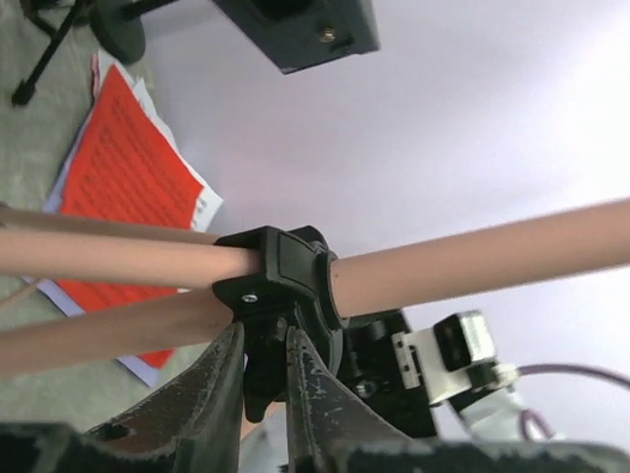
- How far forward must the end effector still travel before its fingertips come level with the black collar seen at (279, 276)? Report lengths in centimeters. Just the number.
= 0.9
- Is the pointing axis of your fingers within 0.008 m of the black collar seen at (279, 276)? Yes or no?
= No.
